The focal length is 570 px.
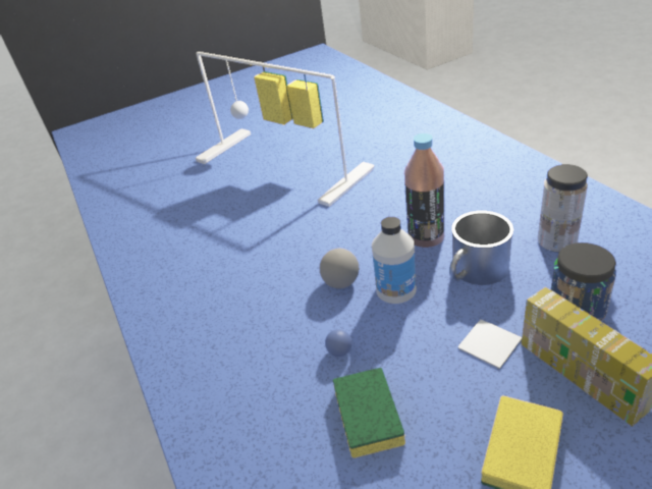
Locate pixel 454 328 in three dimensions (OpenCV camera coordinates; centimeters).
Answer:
(19.2, 12.5, 84.4)

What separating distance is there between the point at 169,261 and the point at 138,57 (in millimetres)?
844

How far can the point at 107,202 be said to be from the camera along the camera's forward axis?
4.171 ft

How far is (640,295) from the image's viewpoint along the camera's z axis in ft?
2.770

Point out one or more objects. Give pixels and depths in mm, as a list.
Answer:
- ball (338, 342): 807 mm
- mug (481, 258): 873 mm
- box (589, 355): 692 mm

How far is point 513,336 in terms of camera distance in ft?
2.663

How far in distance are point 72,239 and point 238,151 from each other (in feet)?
5.000

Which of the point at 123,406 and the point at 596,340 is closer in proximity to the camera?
the point at 596,340

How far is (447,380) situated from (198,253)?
53.7 centimetres

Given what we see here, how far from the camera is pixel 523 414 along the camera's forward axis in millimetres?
691

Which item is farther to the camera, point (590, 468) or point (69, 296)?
point (69, 296)

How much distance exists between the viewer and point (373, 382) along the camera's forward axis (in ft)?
2.474

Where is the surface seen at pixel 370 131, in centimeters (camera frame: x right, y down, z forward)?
(10.7, -27.1, 136.3)

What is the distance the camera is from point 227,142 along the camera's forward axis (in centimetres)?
139.6

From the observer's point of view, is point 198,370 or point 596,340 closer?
point 596,340

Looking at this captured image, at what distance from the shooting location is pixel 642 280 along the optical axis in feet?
2.847

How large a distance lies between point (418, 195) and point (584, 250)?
26.8cm

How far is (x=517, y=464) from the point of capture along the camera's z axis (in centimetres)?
64.2
